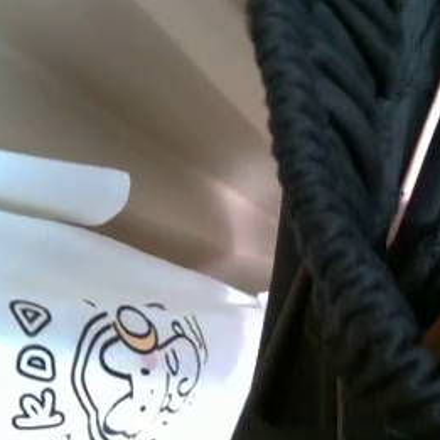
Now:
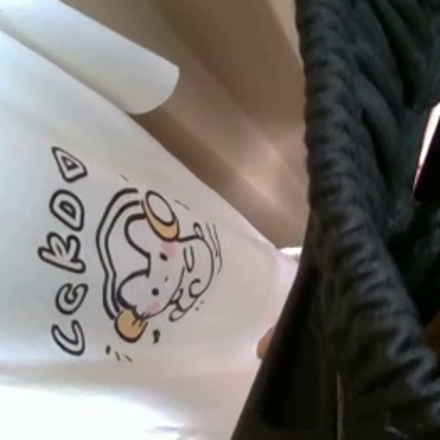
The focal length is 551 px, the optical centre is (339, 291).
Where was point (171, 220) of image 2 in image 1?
[147, 329]
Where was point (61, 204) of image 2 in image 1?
[29, 361]
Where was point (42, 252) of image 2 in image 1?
[17, 420]
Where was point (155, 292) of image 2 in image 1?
[143, 408]
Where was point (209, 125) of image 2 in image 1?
[175, 208]
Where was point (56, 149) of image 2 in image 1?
[15, 303]
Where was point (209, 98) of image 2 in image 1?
[171, 180]
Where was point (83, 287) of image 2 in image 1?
[66, 436]
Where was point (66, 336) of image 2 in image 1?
out of view
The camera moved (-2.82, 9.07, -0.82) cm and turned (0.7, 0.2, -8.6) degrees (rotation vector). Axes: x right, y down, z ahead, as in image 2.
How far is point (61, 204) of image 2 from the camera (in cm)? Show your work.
In image 1: (29, 361)
Lens distortion: small
Corrected for the turn = (29, 361) rotated by (-0.7, -0.2, 8.6) degrees = (19, 321)
Parallax in y = 321 - 204 = 117 px
Pixels from centre = 321 - 291 = 30 px
Depth = (focal length × move down - pixels from centre × move ahead) / parallax = (551 × 9.07 - 30 × (-0.82)) / 117 = (4997.57 - (-24.6)) / 117 = 5022.17 / 117 = 42.9 cm
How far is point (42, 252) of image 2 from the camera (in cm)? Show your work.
In image 1: (17, 420)
Lens distortion: small
Corrected for the turn = (17, 420) rotated by (-0.7, -0.2, 8.6) degrees = (-3, 377)
Parallax in y = 377 - 252 = 125 px
Pixels from centre = 377 - 291 = 86 px
Depth = (focal length × move down - pixels from centre × move ahead) / parallax = (551 × 9.07 - 86 × (-0.82)) / 125 = (4997.57 - (-70.52)) / 125 = 5068.09 / 125 = 40.5 cm
